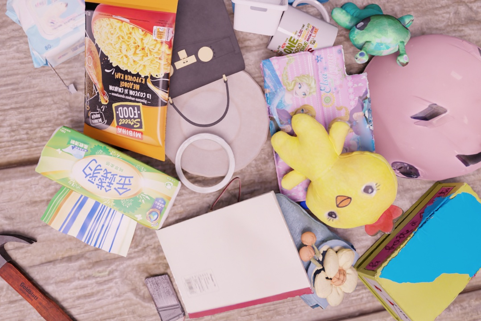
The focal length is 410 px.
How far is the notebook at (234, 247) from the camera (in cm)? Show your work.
Edges: (175, 284), (294, 243)
Real size parallel to the image plane ≈ 18.6 cm
Size in the image = sqrt((294 - 175)^2 + (284 - 243)^2) = 126 px
Depth = focal length * real size / size in the image = 410 * 18.6 / 126 = 60.5 cm
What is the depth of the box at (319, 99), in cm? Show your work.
Edges: (284, 55), (304, 200)
Real size parallel to the image plane ≈ 22.7 cm
Size in the image = sqrt((304 - 284)^2 + (200 - 55)^2) = 146 px
Depth = focal length * real size / size in the image = 410 * 22.7 / 146 = 63.7 cm
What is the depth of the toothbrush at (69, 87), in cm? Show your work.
Edges: (50, 62), (73, 93)
Real size parallel to the image plane ≈ 5.4 cm
Size in the image = sqrt((73 - 50)^2 + (93 - 62)^2) = 39 px
Depth = focal length * real size / size in the image = 410 * 5.4 / 39 = 56.8 cm
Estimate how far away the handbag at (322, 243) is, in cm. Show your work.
Edges: (285, 195), (313, 308)
Real size parallel to the image plane ≈ 17.5 cm
Size in the image = sqrt((313 - 285)^2 + (308 - 195)^2) = 116 px
Depth = focal length * real size / size in the image = 410 * 17.5 / 116 = 61.9 cm
